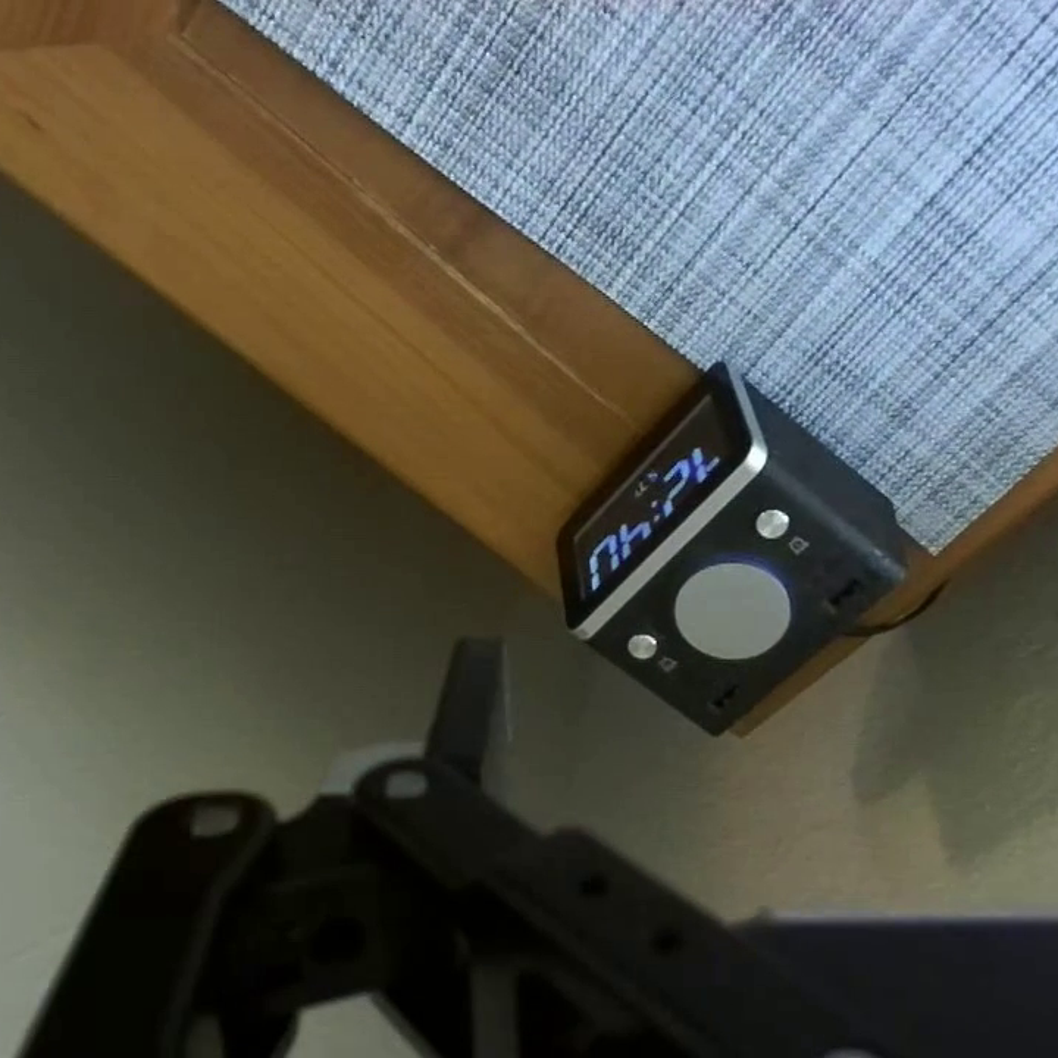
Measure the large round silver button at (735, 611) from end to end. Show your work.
Actual span ~ 3.8 cm
Edge pixels: (675, 611), (789, 611)
Span in pixels = 789 - 675 = 114 px
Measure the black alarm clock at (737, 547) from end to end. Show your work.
Actual span ~ 10.5 cm
Edge pixels: (625, 671), (828, 448)
Span in pixels = sqrt((828 - 625)**2 + (671 - 448)**2) = 302 px
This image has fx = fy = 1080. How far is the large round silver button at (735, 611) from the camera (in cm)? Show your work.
Distance from the camera = focal length * actual span / span in pixels = 1080 * 3.8 / 114 = 36.0 cm
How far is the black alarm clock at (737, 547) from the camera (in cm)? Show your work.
Distance from the camera = focal length * actual span / span in pixels = 1080 * 10.5 / 302 = 37.5 cm
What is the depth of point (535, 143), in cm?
35.9
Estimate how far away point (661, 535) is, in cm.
35.6
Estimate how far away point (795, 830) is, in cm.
54.0
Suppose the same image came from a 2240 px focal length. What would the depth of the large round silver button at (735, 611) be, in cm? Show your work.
Distance from the camera = focal length * actual span / span in pixels = 2240 * 3.8 / 114 = 74.7 cm
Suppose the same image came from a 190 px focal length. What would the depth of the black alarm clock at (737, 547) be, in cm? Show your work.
Distance from the camera = focal length * actual span / span in pixels = 190 * 10.5 / 302 = 6.6 cm
